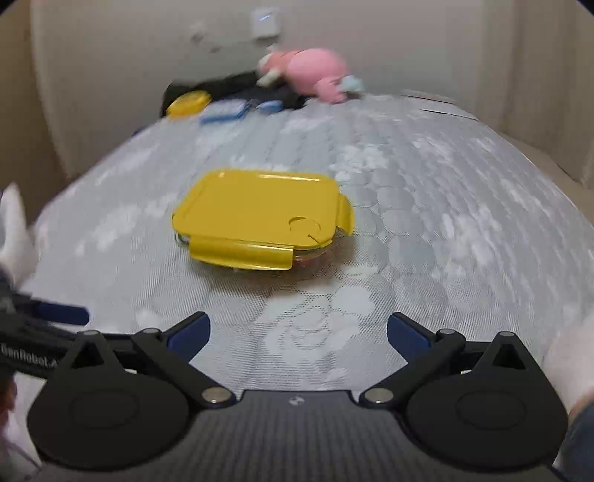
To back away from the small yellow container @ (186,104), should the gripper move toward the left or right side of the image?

right

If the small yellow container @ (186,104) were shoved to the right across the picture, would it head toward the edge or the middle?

the middle

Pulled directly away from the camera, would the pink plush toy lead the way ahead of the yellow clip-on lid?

yes

